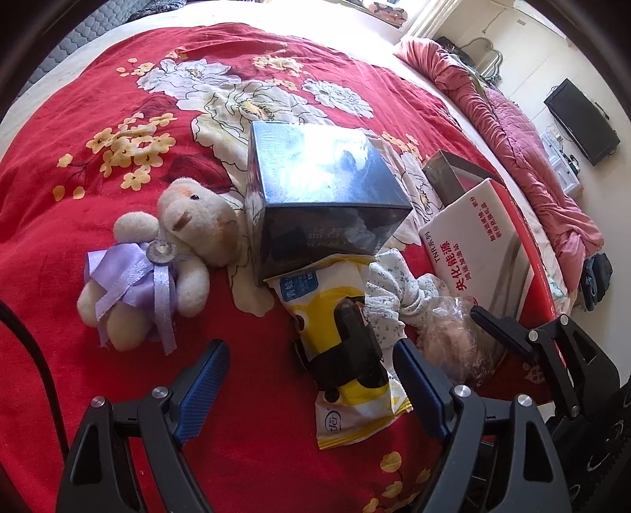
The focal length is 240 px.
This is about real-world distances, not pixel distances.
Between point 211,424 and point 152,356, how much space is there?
46 millimetres

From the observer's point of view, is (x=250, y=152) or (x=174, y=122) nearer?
(x=250, y=152)

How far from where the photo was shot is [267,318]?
13.7 centimetres

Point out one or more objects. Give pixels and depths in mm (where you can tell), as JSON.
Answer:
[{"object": "red floral bedspread", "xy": [99, 118]}, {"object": "yellow soft packet", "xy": [347, 347], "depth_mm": 112}, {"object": "purple ribbon", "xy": [162, 293], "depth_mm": 84}, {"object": "dark glossy box", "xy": [320, 197], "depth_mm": 98}, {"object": "pink quilt", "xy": [525, 146]}, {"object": "red-and-white carton", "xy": [481, 253], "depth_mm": 148}]

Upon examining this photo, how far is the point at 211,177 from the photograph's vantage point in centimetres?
15.9

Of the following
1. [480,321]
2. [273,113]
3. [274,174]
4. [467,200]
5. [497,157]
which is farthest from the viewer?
[497,157]

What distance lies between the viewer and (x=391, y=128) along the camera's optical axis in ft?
0.92

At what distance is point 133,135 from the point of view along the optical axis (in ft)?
0.45

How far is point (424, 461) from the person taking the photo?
12.4 centimetres

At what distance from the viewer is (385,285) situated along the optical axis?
159 millimetres

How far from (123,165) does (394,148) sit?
27.4cm

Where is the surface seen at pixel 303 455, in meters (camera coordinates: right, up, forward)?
(-0.005, -0.097, 0.106)

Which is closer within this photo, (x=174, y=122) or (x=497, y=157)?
(x=174, y=122)

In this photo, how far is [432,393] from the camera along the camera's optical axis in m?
0.07

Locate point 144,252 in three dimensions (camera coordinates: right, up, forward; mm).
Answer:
(-77, 11, 91)

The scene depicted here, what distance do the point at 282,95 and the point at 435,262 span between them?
249 millimetres

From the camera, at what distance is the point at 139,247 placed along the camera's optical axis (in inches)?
3.54

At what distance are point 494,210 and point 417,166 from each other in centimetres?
15.1
